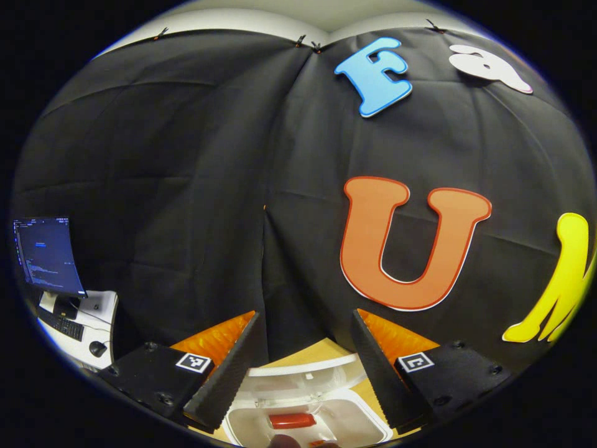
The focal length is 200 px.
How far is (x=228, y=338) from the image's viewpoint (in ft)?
0.314

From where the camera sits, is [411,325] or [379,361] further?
[411,325]

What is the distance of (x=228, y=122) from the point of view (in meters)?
0.516

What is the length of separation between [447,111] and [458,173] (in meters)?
0.155

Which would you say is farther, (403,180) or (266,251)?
(266,251)

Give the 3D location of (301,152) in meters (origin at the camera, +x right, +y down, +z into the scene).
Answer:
(0.007, -0.227, 0.521)

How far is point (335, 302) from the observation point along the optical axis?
1.472 feet

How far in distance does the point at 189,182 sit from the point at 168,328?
0.628 meters

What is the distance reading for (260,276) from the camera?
0.647 meters

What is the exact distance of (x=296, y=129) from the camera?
0.536m

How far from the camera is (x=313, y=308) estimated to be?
51.7cm

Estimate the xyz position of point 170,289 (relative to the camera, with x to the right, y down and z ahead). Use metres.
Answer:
(-0.447, 0.249, 0.546)

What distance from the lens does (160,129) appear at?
43.4cm

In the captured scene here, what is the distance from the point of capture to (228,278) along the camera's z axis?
610mm

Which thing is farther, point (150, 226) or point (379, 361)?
point (150, 226)

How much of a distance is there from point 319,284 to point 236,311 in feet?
1.196

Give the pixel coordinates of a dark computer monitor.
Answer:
(47, 255)

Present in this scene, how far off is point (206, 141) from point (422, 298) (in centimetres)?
70.4
